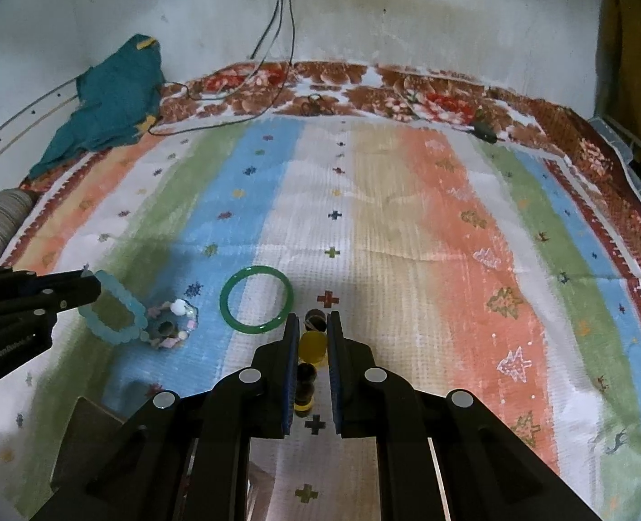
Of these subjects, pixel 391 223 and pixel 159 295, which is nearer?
pixel 159 295

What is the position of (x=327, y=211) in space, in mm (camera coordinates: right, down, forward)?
(9, -60, 343)

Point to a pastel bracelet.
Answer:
[172,325]

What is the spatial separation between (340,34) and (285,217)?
28.37 inches

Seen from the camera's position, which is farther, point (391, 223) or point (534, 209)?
point (534, 209)

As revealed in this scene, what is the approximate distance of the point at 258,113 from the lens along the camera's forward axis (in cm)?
60.0

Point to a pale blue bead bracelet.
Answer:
(114,311)

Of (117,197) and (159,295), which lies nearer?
(159,295)

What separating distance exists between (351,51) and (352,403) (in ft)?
3.06

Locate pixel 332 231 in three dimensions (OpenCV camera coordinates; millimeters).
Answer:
(14, -33, 318)

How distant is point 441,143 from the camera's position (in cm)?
49.3

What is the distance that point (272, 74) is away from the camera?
728 millimetres

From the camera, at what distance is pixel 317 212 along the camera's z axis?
0.34 m

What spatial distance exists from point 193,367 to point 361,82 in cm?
78.9

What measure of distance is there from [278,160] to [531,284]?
1.363ft

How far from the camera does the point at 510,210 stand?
0.36m

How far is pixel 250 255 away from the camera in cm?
30.0

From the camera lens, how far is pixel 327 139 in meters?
0.49

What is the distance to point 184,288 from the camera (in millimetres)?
273
